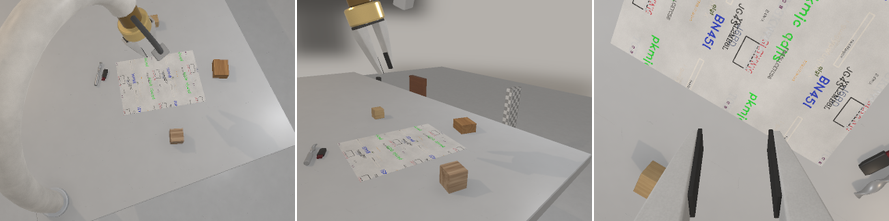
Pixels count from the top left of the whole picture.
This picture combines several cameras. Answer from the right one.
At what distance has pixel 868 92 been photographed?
0.351 m

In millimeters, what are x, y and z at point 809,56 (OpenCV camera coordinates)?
(73, -57, 351)

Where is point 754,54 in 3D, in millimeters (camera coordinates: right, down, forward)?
(14, -62, 364)

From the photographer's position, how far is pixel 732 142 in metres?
0.414

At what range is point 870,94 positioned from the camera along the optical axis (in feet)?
1.153

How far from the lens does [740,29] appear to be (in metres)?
0.357

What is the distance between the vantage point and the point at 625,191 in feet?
1.602

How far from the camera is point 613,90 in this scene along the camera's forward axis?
425mm

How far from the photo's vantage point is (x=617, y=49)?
40.1 cm

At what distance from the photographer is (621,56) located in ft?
1.322

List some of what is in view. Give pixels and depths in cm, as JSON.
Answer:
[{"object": "block", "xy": [649, 179], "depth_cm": 42.3}, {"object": "plug", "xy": [879, 161], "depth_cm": 37.0}]
